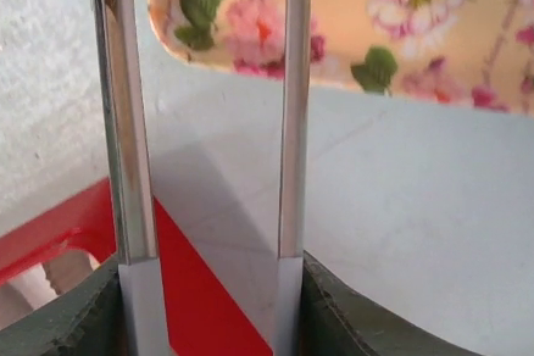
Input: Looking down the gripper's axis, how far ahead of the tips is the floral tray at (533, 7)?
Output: Roughly 10.2 cm.
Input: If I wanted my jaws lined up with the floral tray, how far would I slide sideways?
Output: Right 12.5 cm.
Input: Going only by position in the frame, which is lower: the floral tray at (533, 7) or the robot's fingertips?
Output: The robot's fingertips.
